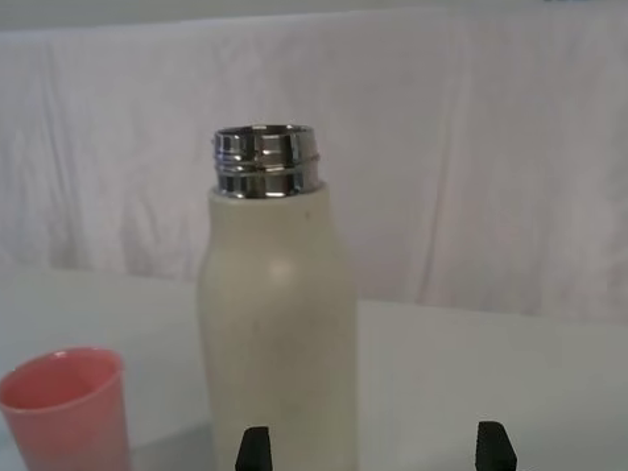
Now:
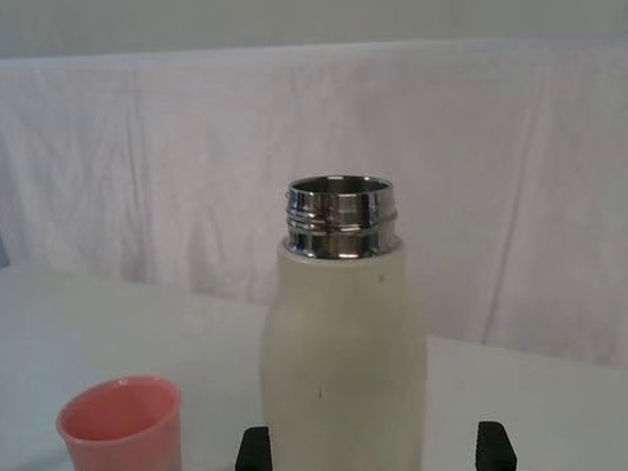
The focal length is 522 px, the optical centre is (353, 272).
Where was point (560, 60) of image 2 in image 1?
[475, 27]
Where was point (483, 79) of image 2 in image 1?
[404, 48]
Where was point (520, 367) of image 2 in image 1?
[453, 322]
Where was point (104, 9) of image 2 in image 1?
out of view
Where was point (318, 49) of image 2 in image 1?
[241, 21]
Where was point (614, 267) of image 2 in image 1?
[534, 223]
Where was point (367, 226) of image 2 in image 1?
[291, 165]
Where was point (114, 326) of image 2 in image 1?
[46, 312]
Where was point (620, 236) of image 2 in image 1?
[538, 194]
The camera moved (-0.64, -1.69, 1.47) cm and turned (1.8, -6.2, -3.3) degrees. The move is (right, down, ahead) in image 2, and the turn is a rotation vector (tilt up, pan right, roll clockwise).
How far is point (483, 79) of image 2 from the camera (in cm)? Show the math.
Same point in image 1: (404, 48)
Lens distortion: small
Corrected for the turn = (404, 48) rotated by (-1.8, 6.2, 3.3) degrees = (473, 68)
Shift in y = 68 - 79 = -11 px
Pixels from centre = 68 - 272 = -204 px
Depth = (focal length * move down - pixels from centre * move ahead) / shift = (522 * (-1.69) - (-204) * 1.47) / (-11) = (-882.18 - (-299.88)) / (-11) = -582.3 / (-11) = 52.9 cm
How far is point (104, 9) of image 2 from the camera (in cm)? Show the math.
Same point in image 1: out of view, so can't triangulate
Estimated depth: about 97.9 cm
